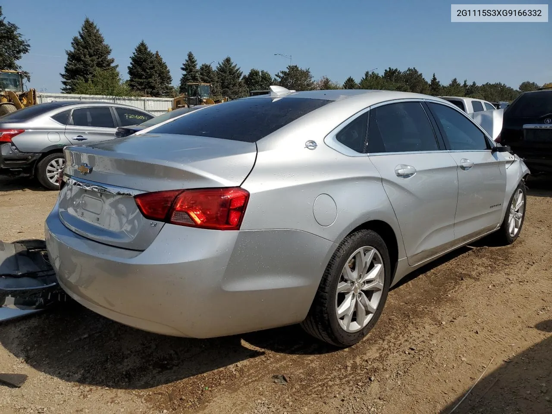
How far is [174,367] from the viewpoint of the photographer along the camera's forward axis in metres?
2.60

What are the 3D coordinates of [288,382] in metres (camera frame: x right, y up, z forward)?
(0.07, -1.00, 2.46)

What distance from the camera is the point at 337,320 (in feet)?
8.43

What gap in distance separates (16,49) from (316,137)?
62.1m

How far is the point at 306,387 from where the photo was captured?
7.90ft

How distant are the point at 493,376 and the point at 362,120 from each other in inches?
69.2

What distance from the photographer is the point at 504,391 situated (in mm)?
2348

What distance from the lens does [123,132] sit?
24.5 ft

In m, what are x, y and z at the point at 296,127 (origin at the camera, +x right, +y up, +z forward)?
(0.12, 0.47, 2.56)

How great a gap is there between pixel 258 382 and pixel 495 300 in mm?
2170

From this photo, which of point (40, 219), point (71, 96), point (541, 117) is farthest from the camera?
point (71, 96)

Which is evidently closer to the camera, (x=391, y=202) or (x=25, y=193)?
(x=391, y=202)

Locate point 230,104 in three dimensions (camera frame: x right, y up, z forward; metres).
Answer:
(-0.36, 0.81, 3.41)

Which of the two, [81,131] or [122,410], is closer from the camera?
[122,410]

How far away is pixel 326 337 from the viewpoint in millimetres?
2609

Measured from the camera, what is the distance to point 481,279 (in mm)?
3941

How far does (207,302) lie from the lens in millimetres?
2059

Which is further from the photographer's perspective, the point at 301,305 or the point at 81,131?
the point at 81,131

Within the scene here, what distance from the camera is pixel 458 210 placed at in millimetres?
3605

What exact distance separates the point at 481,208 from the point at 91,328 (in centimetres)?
344

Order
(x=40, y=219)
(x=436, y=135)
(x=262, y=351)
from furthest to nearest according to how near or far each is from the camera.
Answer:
(x=40, y=219), (x=436, y=135), (x=262, y=351)

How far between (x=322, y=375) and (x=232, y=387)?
1.71 ft

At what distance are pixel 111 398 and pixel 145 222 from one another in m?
1.01
